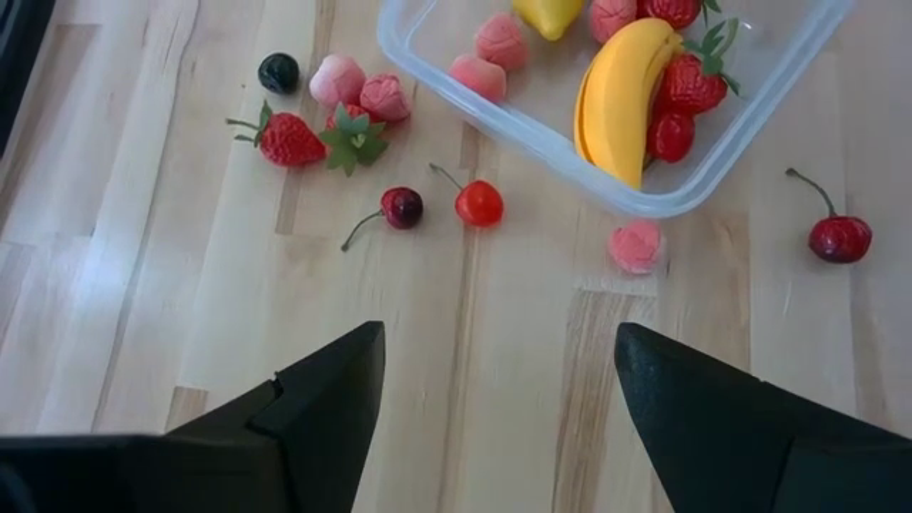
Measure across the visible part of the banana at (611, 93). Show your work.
Physical size ≈ 3.4 cm
Edges: (581, 84), (648, 104)
Size in the image = √((648 - 581)² + (104 - 84)²) = 70 px
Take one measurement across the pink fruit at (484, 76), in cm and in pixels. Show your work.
Physical size ≈ 3.1 cm
Edges: (456, 60), (505, 89)
Size in the image = √((505 - 456)² + (89 - 60)²) = 57 px
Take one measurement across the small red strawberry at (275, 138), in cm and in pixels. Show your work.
Physical size ≈ 2.9 cm
Edges: (264, 156), (292, 114)
Size in the image = √((292 - 264)² + (156 - 114)²) = 50 px
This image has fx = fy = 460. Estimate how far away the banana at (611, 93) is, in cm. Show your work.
Distance from the camera = focal length · physical size / size in the image = 460 · 3.4 / 70 = 22.3 cm
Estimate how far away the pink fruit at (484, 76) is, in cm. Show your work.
Distance from the camera = focal length · physical size / size in the image = 460 · 3.1 / 57 = 25.0 cm
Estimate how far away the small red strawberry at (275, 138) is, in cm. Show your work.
Distance from the camera = focal length · physical size / size in the image = 460 · 2.9 / 50 = 26.7 cm
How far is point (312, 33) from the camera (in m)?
0.306
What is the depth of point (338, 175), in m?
0.278
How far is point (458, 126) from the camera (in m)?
0.272
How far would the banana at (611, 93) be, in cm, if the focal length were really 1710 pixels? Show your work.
Distance from the camera = focal length · physical size / size in the image = 1710 · 3.4 / 70 = 83.1 cm
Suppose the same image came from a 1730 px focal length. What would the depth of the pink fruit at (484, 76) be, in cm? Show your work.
Distance from the camera = focal length · physical size / size in the image = 1730 · 3.1 / 57 = 94.1 cm
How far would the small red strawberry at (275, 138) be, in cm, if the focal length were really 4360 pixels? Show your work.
Distance from the camera = focal length · physical size / size in the image = 4360 · 2.9 / 50 = 252.9 cm
